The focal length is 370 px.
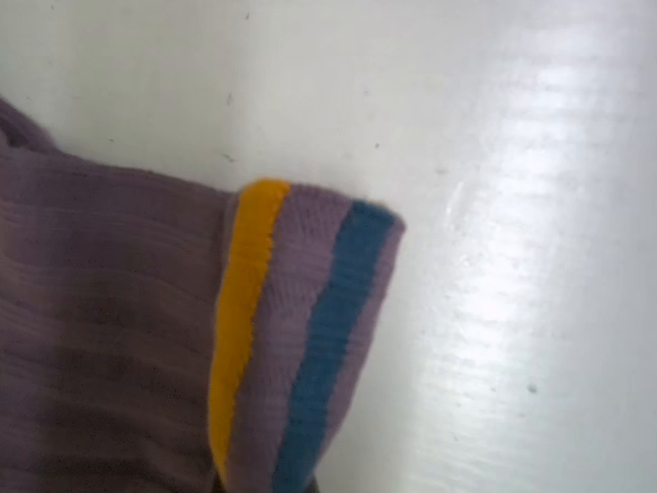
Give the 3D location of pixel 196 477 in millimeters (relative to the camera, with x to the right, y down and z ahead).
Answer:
(-37, 60, 96)

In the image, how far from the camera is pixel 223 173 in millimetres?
98

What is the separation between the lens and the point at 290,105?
0.313ft

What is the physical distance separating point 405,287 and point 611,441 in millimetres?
60

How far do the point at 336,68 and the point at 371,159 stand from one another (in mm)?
22

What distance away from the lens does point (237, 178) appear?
0.098 m

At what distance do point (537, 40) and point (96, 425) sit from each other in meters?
0.145

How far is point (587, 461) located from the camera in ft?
0.336

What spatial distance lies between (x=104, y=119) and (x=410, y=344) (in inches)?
4.06

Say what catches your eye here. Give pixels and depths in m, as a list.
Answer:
- purple sock (80, 305): 0.092 m

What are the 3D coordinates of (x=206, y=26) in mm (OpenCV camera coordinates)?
(-32, -53, 94)

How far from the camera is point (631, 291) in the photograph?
0.098m

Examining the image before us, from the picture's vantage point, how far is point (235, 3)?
0.093 m

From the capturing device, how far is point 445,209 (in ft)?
0.318

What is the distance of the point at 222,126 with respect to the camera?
9.7cm
